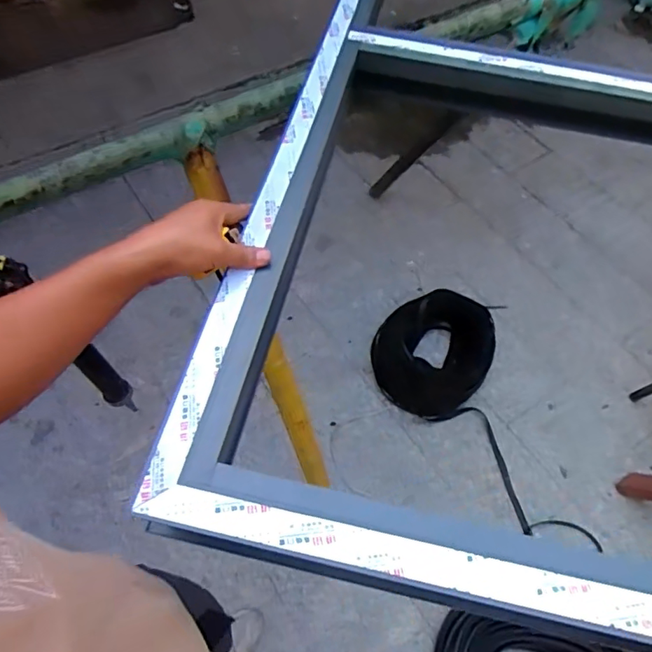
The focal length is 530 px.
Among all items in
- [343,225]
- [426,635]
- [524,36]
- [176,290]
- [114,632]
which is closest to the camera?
[114,632]

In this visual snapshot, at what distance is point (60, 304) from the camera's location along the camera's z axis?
50.8cm

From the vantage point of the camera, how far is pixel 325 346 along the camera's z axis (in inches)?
74.61

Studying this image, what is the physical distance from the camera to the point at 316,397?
177.9 cm

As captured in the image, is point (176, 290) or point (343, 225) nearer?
point (176, 290)

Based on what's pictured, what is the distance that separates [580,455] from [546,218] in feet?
3.483

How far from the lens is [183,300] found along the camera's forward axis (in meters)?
1.919

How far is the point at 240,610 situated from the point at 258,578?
9.1 centimetres

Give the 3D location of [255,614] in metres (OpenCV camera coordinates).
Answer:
(-0.193, 0.794, 1.458)

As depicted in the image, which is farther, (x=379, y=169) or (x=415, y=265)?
(x=379, y=169)

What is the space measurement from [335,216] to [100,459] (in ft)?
4.112

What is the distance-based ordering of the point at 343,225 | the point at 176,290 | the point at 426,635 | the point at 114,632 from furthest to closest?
the point at 343,225
the point at 176,290
the point at 426,635
the point at 114,632

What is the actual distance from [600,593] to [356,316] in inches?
59.97

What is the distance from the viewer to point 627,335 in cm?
195.1

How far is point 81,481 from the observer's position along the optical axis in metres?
1.658

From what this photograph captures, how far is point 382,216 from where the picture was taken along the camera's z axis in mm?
2194

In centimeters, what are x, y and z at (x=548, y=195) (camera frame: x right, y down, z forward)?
(100.9, -59.2, 240.4)

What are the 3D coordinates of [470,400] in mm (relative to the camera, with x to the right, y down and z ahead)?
(481, 248, 1762)

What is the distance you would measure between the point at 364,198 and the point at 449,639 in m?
1.603

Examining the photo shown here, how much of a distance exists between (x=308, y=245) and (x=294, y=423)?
1085 mm

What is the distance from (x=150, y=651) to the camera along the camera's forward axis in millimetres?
372

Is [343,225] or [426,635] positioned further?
[343,225]

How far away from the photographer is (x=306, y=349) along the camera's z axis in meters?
1.895
